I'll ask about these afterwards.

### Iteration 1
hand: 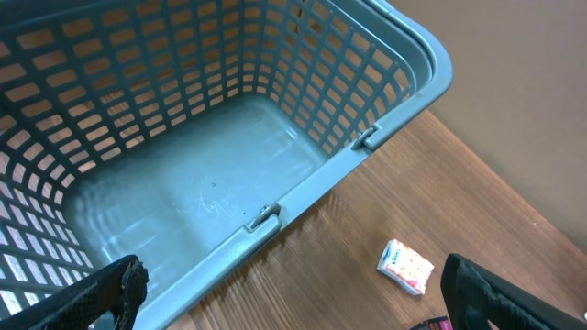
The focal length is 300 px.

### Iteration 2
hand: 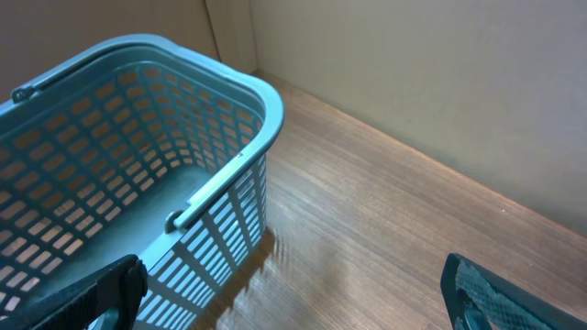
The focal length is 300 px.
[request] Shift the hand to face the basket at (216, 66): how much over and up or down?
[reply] 9 centimetres left, then 2 centimetres up
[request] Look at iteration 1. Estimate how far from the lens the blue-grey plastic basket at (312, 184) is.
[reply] 20 centimetres
